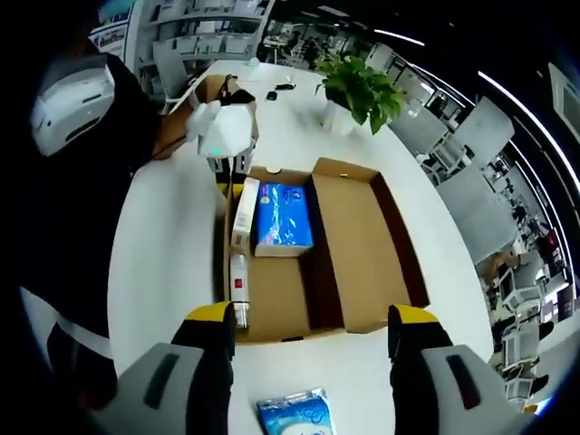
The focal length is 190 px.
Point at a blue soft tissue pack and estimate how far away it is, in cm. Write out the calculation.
Position in the image: (285, 233)
Endpoints: (257, 219), (308, 219)
Apparent span = 308 - 257 = 51 px
True span ≈ 9.3 cm
Depth = focal length · true span / apparent span = 190 · 9.3 / 51 = 34.6 cm
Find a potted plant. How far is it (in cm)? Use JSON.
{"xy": [359, 90], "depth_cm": 53.0}
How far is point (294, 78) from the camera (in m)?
1.080
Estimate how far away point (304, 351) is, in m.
0.273
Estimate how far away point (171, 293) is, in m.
0.251
